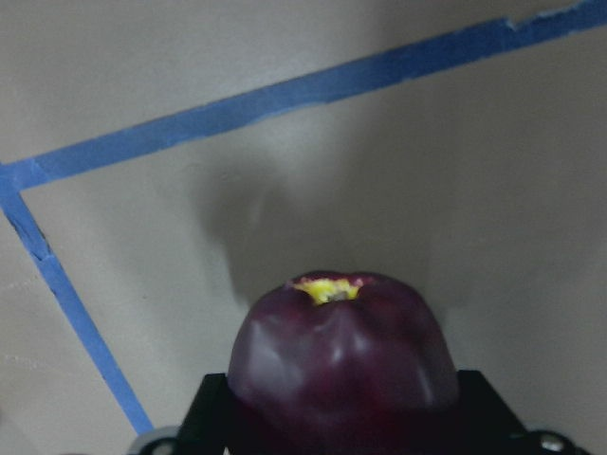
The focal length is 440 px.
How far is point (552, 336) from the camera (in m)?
0.18
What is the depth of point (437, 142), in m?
0.15
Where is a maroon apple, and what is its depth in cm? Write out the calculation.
Position in the image: (342, 369)
Opposite edges: (230, 363), (452, 363)
Size in pixels = 452 - 230 = 222 px
True size ≈ 7.6 cm
Depth = focal length * true size / size in pixels = 440 * 7.6 / 222 = 15.1 cm
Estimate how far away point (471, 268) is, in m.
0.17
